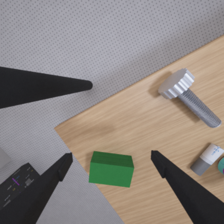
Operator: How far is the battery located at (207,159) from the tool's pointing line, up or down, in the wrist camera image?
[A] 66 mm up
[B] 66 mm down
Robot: [B]
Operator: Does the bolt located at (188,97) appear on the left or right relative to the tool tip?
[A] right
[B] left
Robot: [A]
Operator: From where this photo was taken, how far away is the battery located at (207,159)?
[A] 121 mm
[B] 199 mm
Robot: [B]
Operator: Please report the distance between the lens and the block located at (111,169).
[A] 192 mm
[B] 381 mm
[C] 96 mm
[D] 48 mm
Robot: [A]
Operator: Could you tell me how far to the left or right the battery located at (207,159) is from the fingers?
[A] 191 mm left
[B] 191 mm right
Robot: [B]
